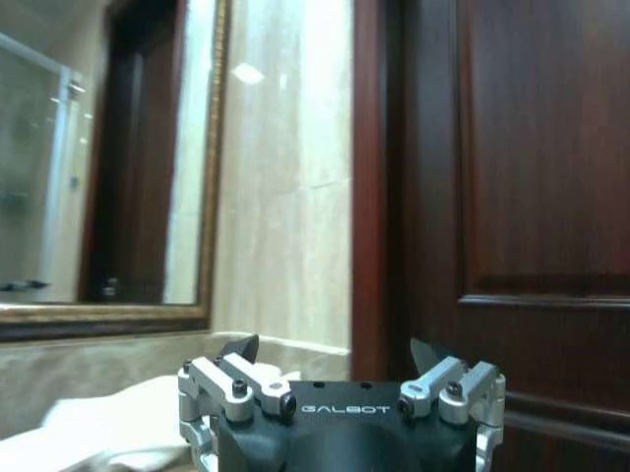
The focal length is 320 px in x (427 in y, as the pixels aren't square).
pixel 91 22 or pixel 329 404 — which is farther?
pixel 91 22

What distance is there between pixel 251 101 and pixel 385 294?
0.620 meters

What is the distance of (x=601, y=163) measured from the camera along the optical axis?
0.566 m

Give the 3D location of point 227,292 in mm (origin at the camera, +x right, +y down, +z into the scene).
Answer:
(-253, 113, 904)

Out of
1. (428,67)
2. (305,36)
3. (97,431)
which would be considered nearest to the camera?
(97,431)

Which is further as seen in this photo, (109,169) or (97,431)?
(109,169)

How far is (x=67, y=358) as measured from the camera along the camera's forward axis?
0.588 metres

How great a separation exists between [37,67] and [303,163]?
6.777 ft

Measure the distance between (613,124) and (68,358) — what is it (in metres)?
1.027

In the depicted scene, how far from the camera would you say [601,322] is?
1.773ft

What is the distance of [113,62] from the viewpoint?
5.303 feet

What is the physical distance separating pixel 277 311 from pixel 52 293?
1.462 meters

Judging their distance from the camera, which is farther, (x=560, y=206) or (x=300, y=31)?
(x=300, y=31)

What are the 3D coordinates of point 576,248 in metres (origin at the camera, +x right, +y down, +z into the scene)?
(0.463, 0.013, 0.574)

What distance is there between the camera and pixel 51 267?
166.5cm

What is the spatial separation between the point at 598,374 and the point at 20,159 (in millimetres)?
2449

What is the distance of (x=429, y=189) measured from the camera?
2.421ft

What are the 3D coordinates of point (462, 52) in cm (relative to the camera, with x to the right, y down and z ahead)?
(32.8, -31.8, 72.9)

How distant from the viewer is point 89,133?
162.3 centimetres

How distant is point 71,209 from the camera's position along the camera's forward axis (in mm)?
1641

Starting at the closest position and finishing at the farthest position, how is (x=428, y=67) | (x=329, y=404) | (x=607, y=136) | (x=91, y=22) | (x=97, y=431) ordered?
(x=329, y=404) → (x=97, y=431) → (x=607, y=136) → (x=428, y=67) → (x=91, y=22)

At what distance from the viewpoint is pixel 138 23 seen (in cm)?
161.8

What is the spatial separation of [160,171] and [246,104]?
54.5 centimetres
